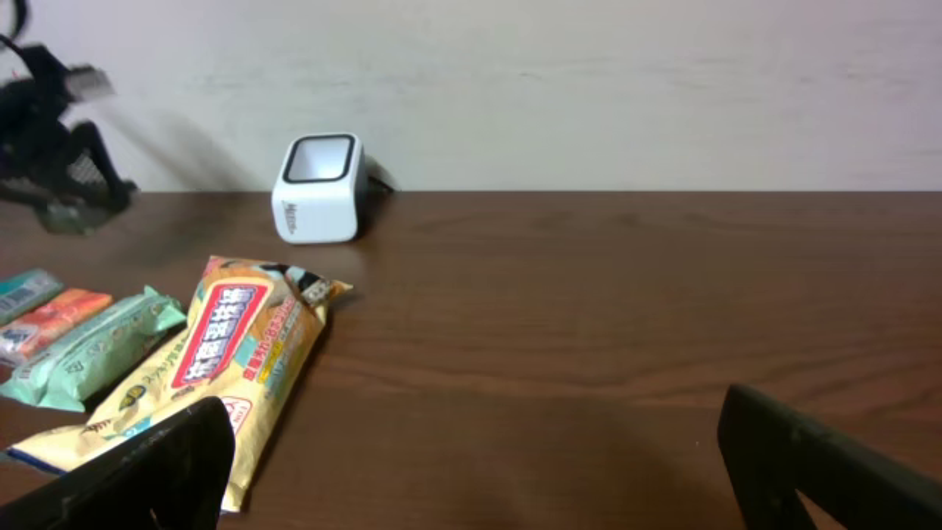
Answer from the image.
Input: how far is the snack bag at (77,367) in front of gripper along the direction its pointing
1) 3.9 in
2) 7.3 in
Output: 2) 7.3 in
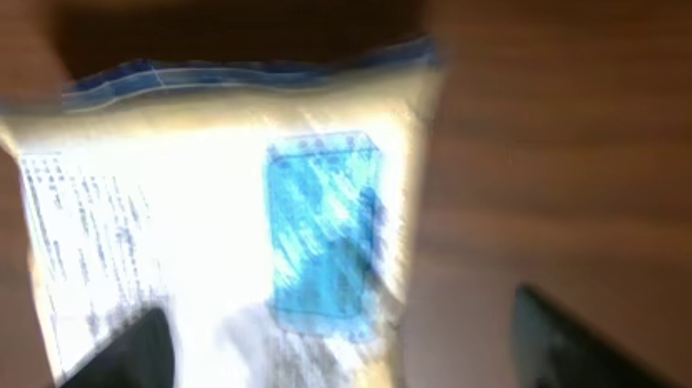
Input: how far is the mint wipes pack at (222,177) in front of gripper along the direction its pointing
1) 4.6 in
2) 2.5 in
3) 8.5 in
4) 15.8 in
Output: 2) 2.5 in
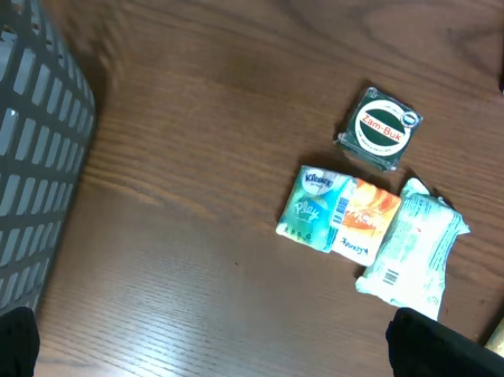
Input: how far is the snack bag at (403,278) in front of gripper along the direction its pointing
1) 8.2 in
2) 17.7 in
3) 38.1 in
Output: 1) 8.2 in
